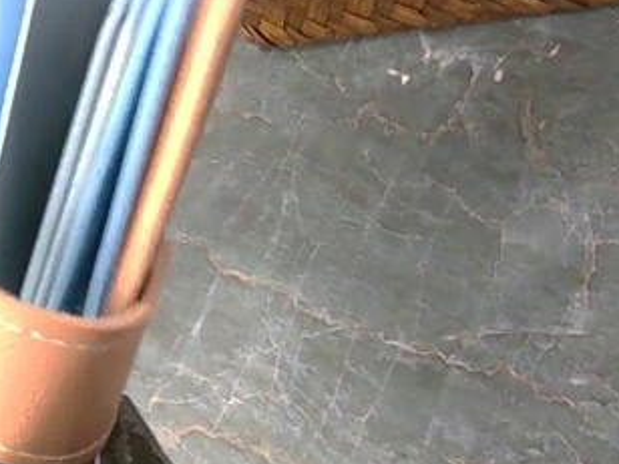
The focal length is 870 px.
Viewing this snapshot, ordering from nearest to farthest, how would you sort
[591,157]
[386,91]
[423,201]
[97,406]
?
[97,406] → [591,157] → [423,201] → [386,91]

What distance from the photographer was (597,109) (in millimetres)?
262

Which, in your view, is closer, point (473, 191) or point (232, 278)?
point (473, 191)

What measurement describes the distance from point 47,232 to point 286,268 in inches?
7.54

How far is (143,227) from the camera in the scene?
0.107 metres

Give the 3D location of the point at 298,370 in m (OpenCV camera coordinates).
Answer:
(-0.004, 0.044, 0.280)

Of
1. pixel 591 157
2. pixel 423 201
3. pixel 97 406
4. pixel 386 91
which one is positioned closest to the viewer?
pixel 97 406

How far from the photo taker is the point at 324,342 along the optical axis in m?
0.279

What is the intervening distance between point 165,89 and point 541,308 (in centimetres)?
16.6

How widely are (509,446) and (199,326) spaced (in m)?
0.117

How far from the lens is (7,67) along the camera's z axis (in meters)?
0.114

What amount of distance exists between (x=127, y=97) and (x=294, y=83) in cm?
22.8

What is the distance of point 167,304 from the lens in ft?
1.057

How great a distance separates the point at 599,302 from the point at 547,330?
0.014 metres

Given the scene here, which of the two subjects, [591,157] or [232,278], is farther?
[232,278]

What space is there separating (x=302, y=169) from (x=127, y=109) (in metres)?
0.207

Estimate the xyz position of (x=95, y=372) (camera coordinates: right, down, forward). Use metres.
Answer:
(-0.025, 0.016, 0.098)

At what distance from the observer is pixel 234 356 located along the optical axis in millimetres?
296

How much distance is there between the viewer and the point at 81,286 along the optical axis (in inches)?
4.27

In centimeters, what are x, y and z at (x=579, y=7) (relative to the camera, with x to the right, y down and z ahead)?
(7.2, -6.1, 27.2)

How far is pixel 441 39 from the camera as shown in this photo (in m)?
0.301

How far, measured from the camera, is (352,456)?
0.846 feet

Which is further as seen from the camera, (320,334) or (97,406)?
(320,334)
